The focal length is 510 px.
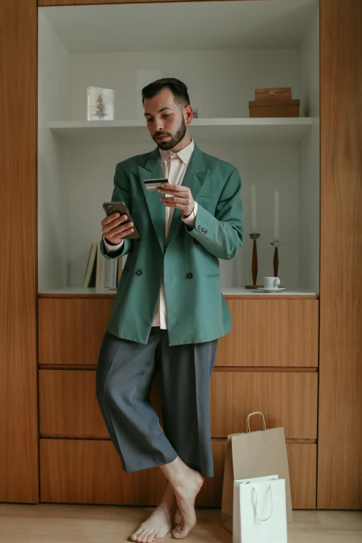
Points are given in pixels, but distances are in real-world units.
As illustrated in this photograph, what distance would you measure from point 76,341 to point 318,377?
97cm

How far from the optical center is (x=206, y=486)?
2.02 metres

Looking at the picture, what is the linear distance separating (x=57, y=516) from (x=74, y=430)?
12.7 inches

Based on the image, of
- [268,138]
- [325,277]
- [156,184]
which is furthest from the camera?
[268,138]

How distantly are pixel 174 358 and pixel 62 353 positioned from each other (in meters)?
0.50

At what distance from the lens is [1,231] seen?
2.03 m

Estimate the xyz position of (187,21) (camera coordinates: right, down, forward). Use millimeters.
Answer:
(27, -1063, 2154)

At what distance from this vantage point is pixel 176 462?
1800 mm

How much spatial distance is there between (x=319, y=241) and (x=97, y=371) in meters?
0.98

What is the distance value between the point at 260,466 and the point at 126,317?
0.77 metres

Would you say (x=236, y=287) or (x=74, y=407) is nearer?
(x=74, y=407)

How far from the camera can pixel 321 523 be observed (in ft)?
6.25

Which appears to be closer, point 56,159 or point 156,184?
point 156,184

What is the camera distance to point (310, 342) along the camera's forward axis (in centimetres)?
199

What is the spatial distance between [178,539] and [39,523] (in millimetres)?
539

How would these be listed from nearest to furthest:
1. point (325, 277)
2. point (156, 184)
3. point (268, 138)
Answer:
point (156, 184) → point (325, 277) → point (268, 138)

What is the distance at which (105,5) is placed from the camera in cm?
201

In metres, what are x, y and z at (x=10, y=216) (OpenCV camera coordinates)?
(-0.68, -0.22, 2.02)

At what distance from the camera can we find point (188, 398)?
1.81 m

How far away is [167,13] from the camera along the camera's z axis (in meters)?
2.07

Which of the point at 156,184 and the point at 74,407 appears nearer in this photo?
the point at 156,184

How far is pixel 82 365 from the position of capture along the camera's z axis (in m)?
2.04

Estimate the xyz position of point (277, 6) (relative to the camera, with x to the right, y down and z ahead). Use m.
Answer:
(0.38, -1.06, 2.03)
